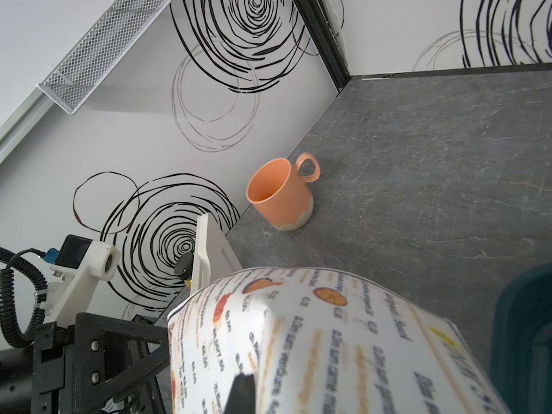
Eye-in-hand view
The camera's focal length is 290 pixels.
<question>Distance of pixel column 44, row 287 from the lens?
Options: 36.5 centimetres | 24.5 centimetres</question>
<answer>24.5 centimetres</answer>
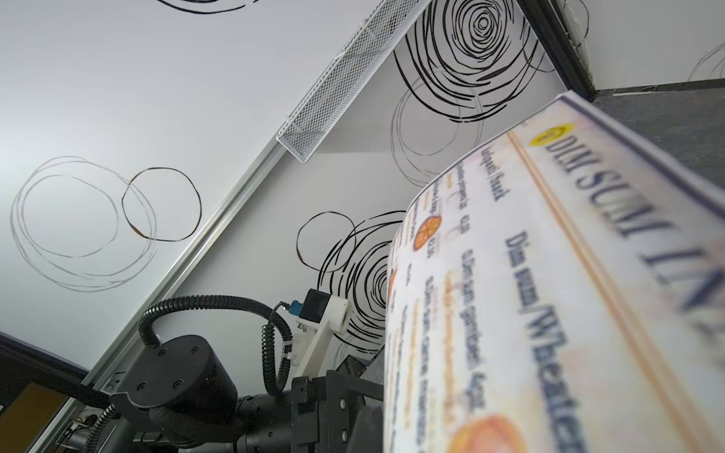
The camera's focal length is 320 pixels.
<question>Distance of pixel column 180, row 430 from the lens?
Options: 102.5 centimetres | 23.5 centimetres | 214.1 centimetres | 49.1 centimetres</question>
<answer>23.5 centimetres</answer>
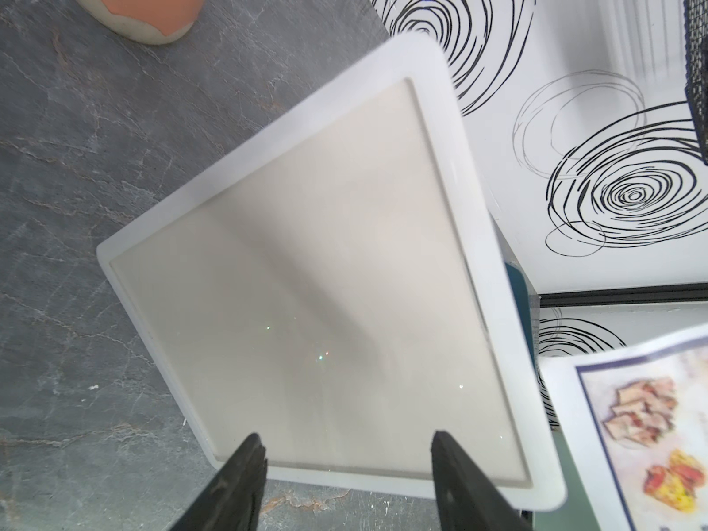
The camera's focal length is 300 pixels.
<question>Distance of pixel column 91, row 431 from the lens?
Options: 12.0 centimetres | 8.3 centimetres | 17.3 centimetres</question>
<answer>17.3 centimetres</answer>
